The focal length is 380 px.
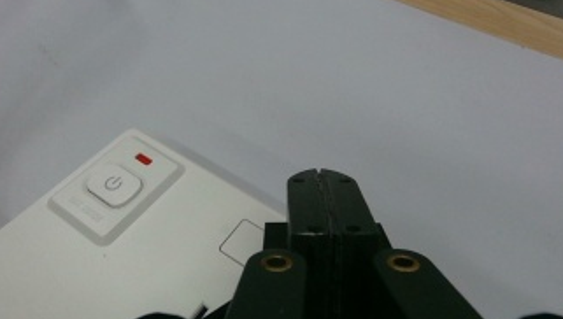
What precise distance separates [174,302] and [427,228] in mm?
103

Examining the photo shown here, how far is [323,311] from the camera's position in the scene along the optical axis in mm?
79

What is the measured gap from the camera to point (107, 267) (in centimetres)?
11.2

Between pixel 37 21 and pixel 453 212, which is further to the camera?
pixel 37 21

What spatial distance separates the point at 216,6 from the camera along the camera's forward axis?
25.1cm

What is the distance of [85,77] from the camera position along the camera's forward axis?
20.2 cm

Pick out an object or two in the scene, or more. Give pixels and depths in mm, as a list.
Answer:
- power button [114,183]: 130 mm

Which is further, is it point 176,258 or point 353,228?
point 176,258

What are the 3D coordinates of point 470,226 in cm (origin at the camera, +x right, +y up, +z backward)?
(7.9, -2.8, -15.6)

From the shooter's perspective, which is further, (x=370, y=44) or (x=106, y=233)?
(x=370, y=44)

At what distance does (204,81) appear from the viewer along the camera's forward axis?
8.04 inches

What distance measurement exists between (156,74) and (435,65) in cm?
15.7

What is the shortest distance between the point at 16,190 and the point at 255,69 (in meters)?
0.127

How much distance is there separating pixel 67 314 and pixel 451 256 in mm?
133

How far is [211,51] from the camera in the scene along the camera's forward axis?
0.723 feet

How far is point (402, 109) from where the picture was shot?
198 mm

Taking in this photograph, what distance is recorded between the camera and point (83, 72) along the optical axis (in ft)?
0.670

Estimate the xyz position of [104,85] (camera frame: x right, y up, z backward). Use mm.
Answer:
(-91, 38, -199)
